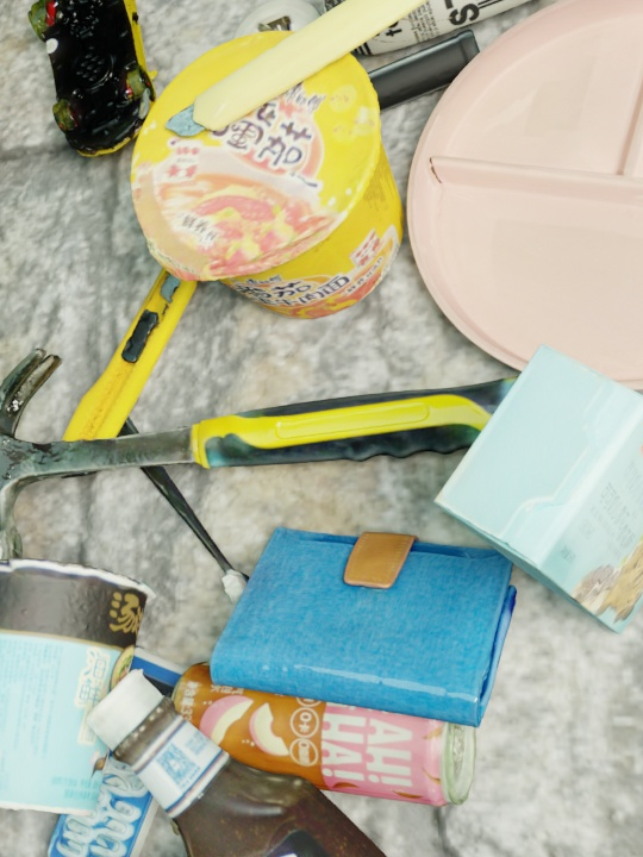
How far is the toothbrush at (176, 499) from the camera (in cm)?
64.0
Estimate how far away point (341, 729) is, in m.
0.519
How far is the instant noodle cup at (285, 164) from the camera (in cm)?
60.4
